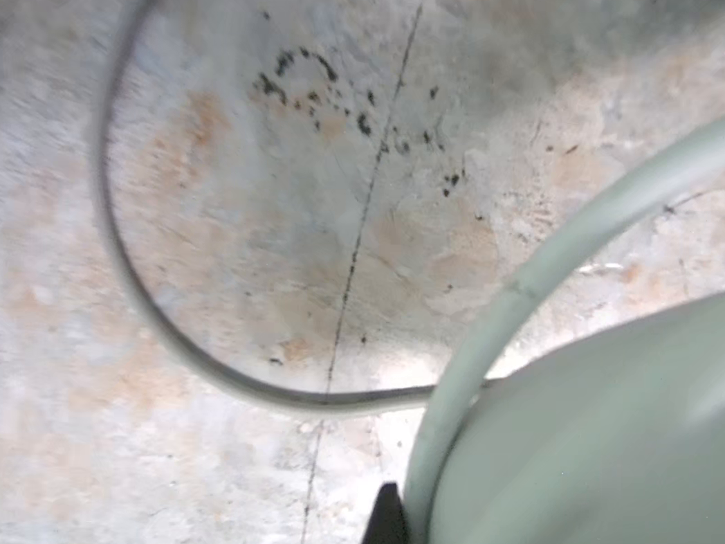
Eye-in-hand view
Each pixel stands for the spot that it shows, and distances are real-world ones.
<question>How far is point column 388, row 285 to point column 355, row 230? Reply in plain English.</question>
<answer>1.7cm or so.</answer>
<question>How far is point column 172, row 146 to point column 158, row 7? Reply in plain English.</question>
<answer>3.2cm or so.</answer>
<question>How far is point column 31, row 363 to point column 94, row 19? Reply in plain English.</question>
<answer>9.9cm or so.</answer>
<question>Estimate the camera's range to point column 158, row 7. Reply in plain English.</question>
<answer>Approximately 12.0cm.</answer>
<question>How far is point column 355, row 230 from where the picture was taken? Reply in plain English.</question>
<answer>It's roughly 12.5cm from the lens.</answer>
